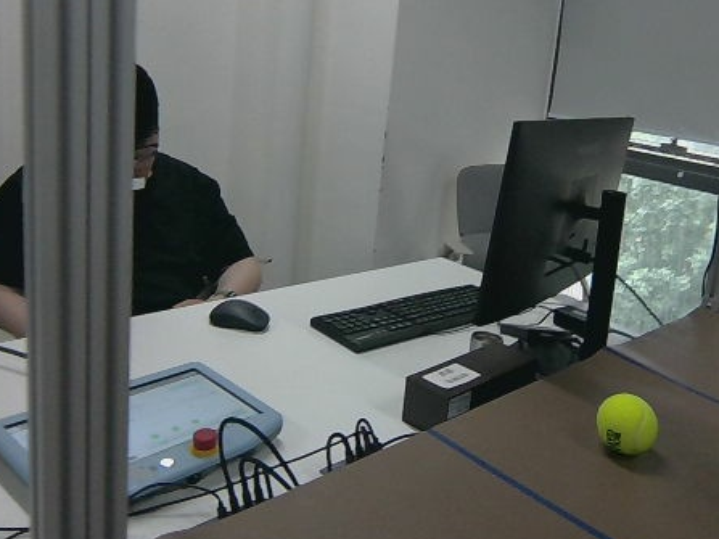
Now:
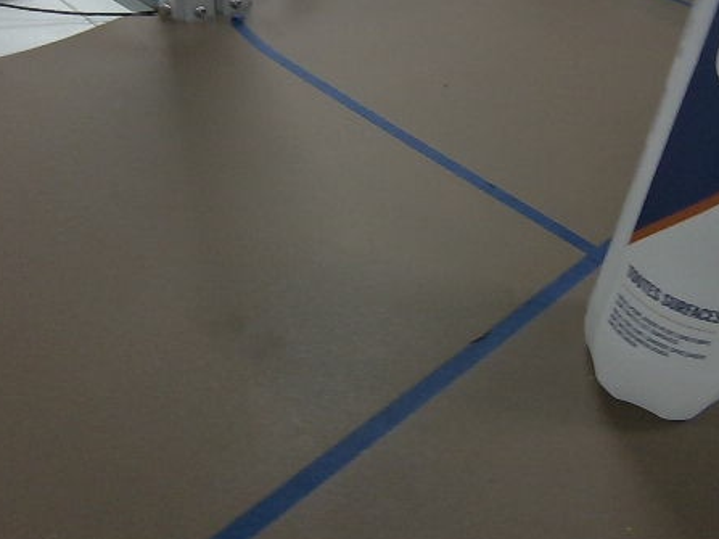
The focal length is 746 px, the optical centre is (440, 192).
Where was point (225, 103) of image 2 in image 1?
out of view
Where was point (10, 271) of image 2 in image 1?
out of view
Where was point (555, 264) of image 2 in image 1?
out of view
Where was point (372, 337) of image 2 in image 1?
out of view
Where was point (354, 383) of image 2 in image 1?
out of view
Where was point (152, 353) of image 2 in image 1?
out of view
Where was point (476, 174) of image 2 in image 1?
out of view
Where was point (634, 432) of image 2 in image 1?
out of view
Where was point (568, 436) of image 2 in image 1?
out of view
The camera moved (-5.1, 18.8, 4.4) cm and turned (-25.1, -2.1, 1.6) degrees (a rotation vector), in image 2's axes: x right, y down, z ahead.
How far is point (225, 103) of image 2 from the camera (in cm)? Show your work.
In image 1: out of view, so can't triangulate
Depth by eye: about 49.7 cm
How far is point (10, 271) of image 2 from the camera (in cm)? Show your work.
In image 1: out of view, so can't triangulate
Depth by eye: about 35.2 cm
